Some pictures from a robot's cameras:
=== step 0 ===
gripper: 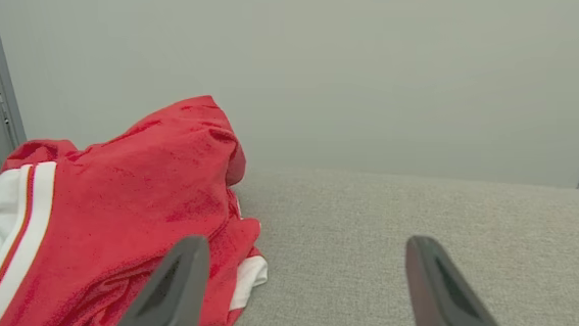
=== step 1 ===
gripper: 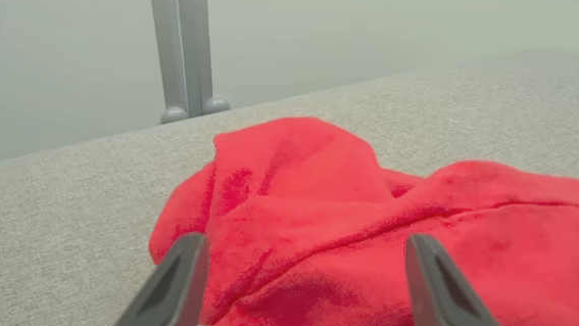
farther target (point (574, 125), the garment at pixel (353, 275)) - point (574, 125)
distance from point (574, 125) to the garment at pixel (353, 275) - 38.1cm
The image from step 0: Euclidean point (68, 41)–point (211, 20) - 24.4cm
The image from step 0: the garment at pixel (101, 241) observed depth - 28.4cm
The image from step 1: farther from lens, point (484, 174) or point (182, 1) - point (182, 1)
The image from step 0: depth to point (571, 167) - 77.3cm
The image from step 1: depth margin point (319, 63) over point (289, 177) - 62.9cm
